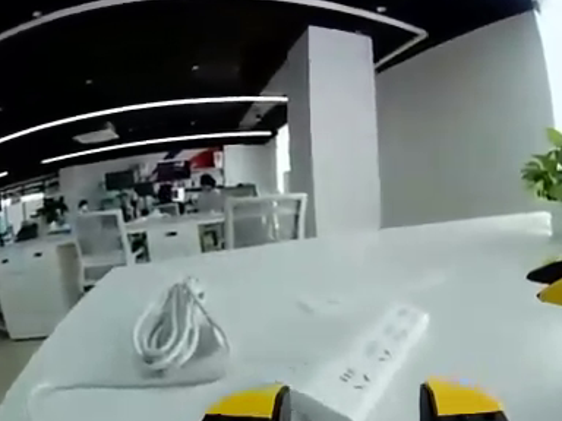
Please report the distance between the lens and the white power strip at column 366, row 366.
0.22 meters.
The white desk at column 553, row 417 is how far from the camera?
0.12 meters.
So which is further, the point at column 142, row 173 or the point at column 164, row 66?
The point at column 142, row 173.
